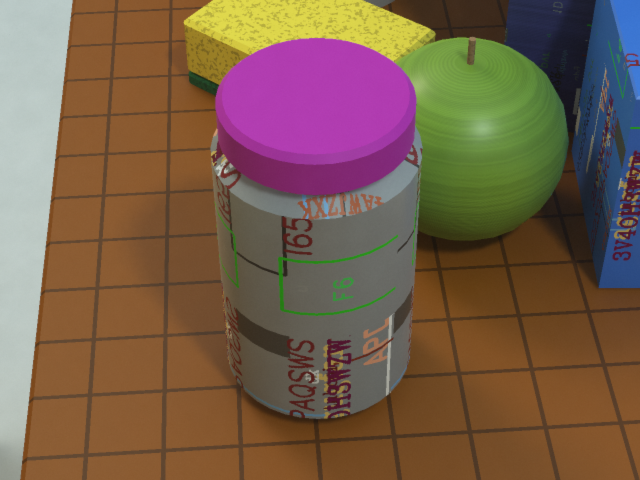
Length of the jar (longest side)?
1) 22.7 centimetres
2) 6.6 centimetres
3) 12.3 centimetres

3

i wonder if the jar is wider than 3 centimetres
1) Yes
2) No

1

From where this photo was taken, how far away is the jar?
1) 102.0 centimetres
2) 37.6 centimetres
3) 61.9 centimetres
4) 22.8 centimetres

2

